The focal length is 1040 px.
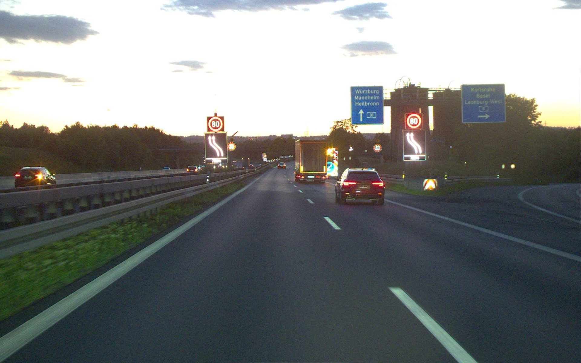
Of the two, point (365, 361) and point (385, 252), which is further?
point (385, 252)

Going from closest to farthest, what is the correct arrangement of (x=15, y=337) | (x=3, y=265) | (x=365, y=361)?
(x=365, y=361) → (x=15, y=337) → (x=3, y=265)

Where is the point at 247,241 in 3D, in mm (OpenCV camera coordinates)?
(-809, 1232, 20197)

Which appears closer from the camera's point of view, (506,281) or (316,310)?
(316,310)

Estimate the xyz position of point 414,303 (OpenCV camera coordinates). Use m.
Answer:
(1.38, 1.37, 11.39)

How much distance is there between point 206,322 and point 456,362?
2.91 metres

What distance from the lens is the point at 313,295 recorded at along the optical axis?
1201 centimetres

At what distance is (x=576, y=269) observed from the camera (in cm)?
1540

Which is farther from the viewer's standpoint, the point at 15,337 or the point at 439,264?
the point at 439,264

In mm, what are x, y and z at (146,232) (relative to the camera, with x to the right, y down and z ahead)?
(-2939, 1130, 21462)

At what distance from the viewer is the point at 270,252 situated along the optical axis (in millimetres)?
17853

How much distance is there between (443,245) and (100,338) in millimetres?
11883

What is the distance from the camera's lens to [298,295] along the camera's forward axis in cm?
1204

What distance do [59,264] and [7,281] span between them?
221cm

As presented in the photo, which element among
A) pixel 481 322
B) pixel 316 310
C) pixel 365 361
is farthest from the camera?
pixel 316 310

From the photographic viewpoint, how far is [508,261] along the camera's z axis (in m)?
16.8

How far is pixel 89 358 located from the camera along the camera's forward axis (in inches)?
317

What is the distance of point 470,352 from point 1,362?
3.71m

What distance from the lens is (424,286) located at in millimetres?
12974

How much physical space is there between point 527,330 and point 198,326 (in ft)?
10.0

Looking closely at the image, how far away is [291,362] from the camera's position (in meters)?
8.04

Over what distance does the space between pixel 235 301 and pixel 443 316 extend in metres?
2.50

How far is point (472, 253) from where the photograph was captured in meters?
18.0
